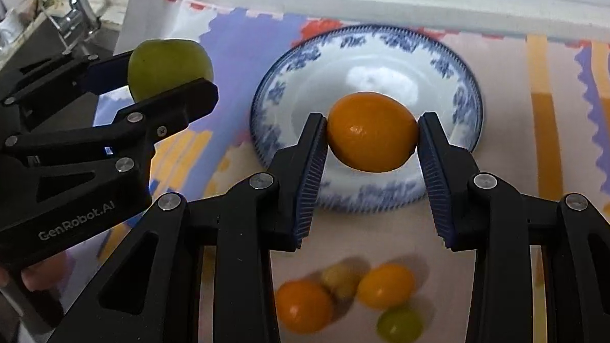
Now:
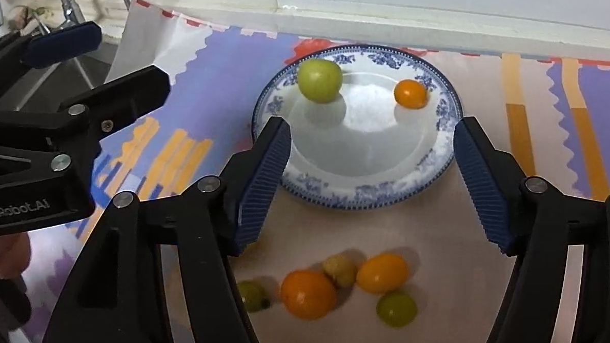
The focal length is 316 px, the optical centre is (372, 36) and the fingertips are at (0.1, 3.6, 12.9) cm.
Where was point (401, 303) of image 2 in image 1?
[404, 320]
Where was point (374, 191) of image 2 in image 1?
[381, 191]
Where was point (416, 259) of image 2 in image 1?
[424, 269]
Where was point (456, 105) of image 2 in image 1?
[475, 94]
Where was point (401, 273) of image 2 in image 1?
[405, 287]
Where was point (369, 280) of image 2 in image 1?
[371, 294]
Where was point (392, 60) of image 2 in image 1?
[406, 42]
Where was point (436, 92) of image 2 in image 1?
[453, 79]
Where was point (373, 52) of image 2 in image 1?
[386, 33]
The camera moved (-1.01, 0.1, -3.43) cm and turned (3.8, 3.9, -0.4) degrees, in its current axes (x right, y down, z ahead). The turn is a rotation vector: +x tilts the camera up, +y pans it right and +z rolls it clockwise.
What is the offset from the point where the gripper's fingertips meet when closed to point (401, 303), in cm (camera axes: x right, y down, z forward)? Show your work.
In image 1: (404, 320)
Lens distortion: too large to triangulate
Depth by eye ≈ 15.7 cm
Right of the camera ≈ 2.0 cm
Down from the camera ≈ 18.2 cm
Offset = (right, down, depth) − fingertips = (2.0, 18.2, 15.7) − (0.1, 3.6, 12.9) = (1.9, 14.6, 2.8) cm
Between the fingers? no
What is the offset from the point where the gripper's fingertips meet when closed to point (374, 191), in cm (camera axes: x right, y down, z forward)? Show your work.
In image 1: (381, 191)
Lens distortion: large, but it has little effect on this depth
With the camera's turn undone = (381, 191) rotated by (-3.8, -3.9, 0.4) degrees = (358, 218)
Disparity in y = 218 − 191 = 27 px
Pixels from centre = 218 − 36 = 182 px
Depth = (focal length × move down − pixels from centre × move ahead) / disparity = (316 × 0.1 − 182 × (-3.43)) / 27 = (31.6 − (-624.26)) / 27 = 655.86 / 27 = 24.3 cm
Right of the camera ≈ 0.2 cm
Down from the camera ≈ 13.0 cm
Offset = (right, down, depth) − fingertips = (0.2, 13.0, 24.3) − (0.1, 3.6, 12.9) = (0.1, 9.4, 11.4) cm
Between the fingers? no
